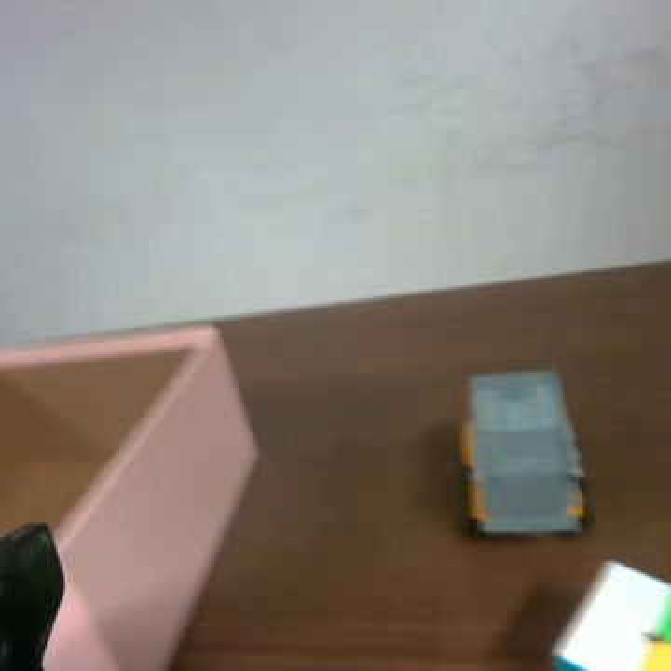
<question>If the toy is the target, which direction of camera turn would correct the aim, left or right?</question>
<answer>right</answer>
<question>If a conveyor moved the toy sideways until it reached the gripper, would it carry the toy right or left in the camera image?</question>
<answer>left</answer>
